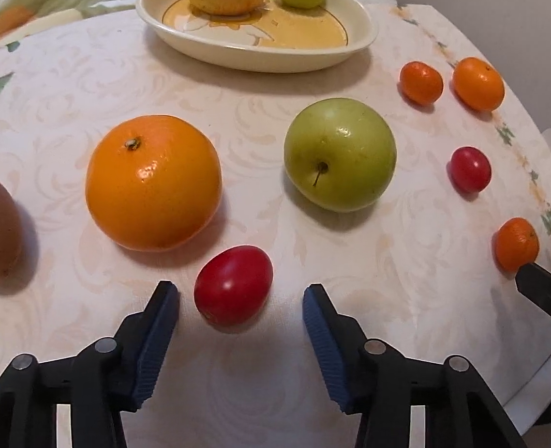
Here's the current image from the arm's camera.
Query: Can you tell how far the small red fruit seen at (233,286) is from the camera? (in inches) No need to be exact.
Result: 4 inches
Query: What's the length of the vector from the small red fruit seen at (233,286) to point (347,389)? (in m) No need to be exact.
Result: 0.05 metres
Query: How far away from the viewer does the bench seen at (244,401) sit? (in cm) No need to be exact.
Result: 11 centimetres
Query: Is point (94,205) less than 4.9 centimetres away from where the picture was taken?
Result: No
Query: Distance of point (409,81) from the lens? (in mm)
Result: 196 millimetres
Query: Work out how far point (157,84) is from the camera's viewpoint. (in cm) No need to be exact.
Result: 17 centimetres
